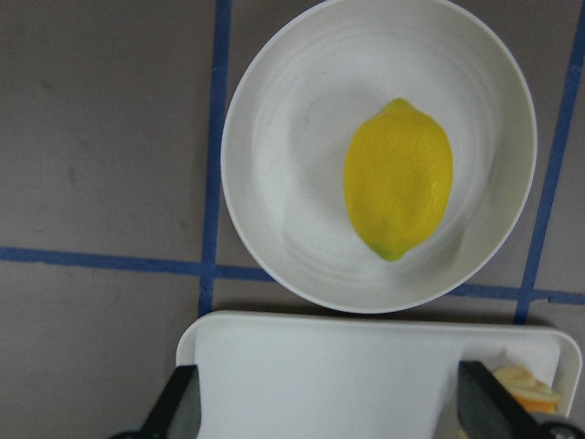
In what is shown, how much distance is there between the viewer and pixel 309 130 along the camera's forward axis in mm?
280

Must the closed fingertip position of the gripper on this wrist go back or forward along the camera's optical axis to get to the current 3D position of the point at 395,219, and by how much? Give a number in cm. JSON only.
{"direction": "forward", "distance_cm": 7.5}

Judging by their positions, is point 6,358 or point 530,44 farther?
point 6,358

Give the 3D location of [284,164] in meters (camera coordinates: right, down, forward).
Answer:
(-0.006, -0.037, 0.283)

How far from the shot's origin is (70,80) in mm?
268

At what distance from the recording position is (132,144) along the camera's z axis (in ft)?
0.918

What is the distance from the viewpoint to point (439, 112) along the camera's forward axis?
28.1cm

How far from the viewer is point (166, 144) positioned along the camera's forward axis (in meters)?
0.281

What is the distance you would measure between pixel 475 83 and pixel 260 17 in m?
0.143

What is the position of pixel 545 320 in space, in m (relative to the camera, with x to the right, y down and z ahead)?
(0.193, 0.078, 0.326)

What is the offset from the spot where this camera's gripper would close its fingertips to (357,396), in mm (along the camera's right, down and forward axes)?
(38, 80, 170)

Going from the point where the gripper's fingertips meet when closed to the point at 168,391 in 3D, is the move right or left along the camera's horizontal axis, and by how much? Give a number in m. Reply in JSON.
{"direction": "left", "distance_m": 0.049}

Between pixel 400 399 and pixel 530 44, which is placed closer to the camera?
pixel 530 44

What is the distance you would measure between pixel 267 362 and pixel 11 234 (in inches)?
7.90

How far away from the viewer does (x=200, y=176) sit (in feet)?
0.942

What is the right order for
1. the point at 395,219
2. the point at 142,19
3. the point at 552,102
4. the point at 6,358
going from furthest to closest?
the point at 6,358
the point at 552,102
the point at 142,19
the point at 395,219

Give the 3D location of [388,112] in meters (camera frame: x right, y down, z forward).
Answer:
(0.054, -0.061, 0.242)

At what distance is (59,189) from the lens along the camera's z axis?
0.931 feet

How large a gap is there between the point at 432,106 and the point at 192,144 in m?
0.161

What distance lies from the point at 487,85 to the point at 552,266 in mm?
146

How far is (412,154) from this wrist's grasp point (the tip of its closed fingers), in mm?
124

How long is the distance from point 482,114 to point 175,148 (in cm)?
20.3

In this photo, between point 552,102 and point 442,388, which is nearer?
point 552,102

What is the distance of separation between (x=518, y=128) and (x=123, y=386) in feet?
1.088

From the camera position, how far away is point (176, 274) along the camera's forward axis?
0.991 feet

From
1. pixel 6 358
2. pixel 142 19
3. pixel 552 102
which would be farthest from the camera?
pixel 6 358

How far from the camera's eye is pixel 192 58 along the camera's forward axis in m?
0.269
